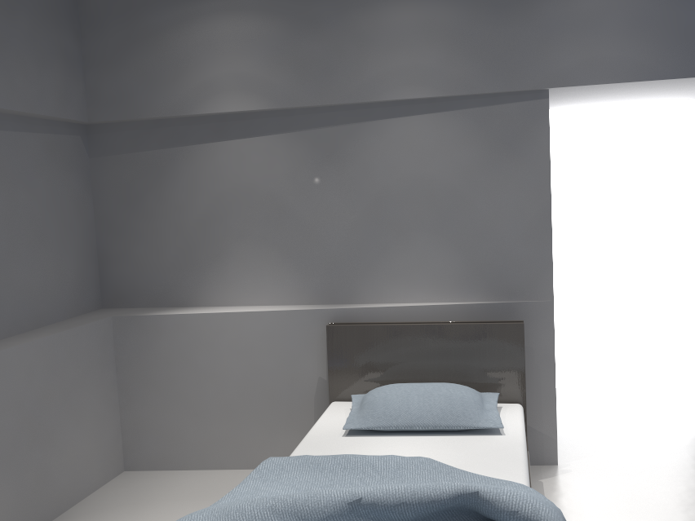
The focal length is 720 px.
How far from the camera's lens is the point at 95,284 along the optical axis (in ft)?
14.2

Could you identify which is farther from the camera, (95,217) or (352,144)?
(95,217)

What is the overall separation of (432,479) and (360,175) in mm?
1840

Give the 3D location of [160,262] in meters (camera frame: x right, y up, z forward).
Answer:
(-1.10, -0.01, 4.27)

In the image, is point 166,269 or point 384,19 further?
point 166,269

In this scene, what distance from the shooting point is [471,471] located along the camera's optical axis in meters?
2.80

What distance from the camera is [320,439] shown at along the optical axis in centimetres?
326

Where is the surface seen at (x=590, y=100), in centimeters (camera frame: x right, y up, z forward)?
(147, 97, 436)

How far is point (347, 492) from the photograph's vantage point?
2.29m

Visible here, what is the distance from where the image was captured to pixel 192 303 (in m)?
4.26

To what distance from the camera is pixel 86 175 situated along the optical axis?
14.0 ft

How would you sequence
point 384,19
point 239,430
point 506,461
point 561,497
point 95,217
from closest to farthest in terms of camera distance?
point 506,461, point 561,497, point 384,19, point 239,430, point 95,217

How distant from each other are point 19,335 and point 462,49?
267cm

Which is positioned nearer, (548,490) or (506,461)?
(506,461)

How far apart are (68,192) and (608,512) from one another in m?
3.27

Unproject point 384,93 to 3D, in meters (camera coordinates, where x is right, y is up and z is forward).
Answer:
(0.20, 0.89, 3.83)

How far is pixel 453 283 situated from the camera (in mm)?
3919

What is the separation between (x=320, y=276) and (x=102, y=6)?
6.40 ft

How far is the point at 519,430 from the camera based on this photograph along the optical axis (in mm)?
3244

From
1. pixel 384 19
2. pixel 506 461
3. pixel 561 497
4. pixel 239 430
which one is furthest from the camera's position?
pixel 239 430

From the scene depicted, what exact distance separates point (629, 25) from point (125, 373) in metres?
3.25

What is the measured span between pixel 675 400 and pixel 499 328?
2004mm

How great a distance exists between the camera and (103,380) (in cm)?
397
